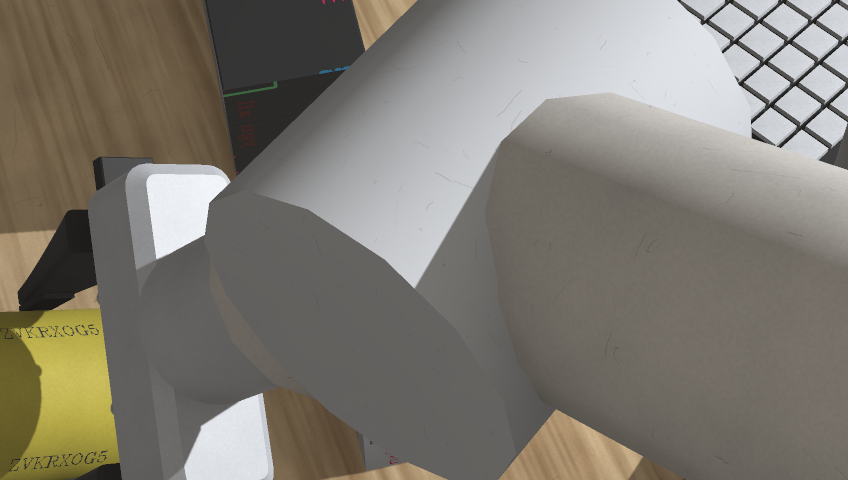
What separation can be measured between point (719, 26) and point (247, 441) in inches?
17.28

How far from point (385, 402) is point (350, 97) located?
0.07 m

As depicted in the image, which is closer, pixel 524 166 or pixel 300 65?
pixel 524 166

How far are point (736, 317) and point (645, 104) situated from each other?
0.239ft

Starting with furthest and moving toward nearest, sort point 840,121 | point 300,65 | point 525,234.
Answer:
point 840,121 > point 300,65 > point 525,234

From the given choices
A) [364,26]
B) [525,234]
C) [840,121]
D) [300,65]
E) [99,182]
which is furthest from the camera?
[364,26]

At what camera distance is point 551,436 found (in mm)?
736

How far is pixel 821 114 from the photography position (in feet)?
2.67

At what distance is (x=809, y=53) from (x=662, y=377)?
56.3 cm

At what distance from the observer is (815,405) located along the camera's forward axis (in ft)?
0.92

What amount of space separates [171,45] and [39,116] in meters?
0.08

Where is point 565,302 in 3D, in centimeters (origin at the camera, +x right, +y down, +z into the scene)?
(2.7, 1.2, 32.4)

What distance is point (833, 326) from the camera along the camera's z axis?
28.0 centimetres

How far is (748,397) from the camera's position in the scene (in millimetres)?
291

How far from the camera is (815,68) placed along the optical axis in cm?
82.9

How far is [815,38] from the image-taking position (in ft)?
2.76

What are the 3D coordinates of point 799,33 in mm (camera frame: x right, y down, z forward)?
(188, -103, 846)

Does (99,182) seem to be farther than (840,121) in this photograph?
No

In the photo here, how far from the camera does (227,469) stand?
484mm

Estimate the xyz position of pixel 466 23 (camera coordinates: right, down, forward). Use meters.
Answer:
(0.009, -0.047, 0.369)

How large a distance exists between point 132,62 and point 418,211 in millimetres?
547

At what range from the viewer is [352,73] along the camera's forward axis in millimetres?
379
